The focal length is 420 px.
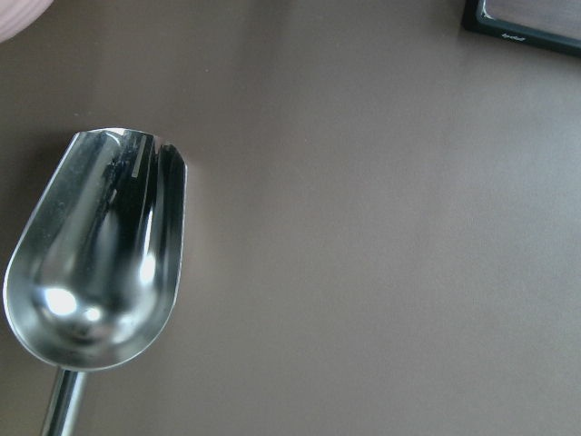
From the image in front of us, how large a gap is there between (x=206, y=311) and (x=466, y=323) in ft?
0.65

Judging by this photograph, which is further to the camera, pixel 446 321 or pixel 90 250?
pixel 446 321

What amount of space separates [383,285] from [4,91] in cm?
28.8

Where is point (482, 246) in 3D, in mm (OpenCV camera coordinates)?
(143, 23, 316)

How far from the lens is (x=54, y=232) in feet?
0.83

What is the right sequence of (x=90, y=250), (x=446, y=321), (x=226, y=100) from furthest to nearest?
(x=446, y=321), (x=226, y=100), (x=90, y=250)

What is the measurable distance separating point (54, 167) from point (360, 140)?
0.21 meters

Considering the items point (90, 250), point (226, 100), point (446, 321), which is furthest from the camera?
point (446, 321)

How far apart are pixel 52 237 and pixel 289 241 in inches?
5.92

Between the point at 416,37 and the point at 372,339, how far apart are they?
21.9cm

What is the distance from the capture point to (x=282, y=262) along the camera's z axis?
0.987 ft

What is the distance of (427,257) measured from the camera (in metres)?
0.31

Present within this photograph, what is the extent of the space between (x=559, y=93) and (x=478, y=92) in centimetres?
6.3

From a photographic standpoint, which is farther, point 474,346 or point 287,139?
point 474,346

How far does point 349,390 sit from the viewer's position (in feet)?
1.04

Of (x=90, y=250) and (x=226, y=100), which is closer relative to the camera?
(x=90, y=250)

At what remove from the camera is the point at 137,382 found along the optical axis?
0.30 metres

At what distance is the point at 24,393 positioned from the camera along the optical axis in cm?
29.2

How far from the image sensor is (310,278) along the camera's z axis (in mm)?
304

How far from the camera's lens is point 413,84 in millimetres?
295

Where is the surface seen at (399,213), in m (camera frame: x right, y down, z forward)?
(0.079, -0.002, 0.306)

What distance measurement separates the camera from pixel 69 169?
0.834ft

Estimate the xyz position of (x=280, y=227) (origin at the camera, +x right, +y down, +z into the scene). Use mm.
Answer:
(-8, 8, 298)
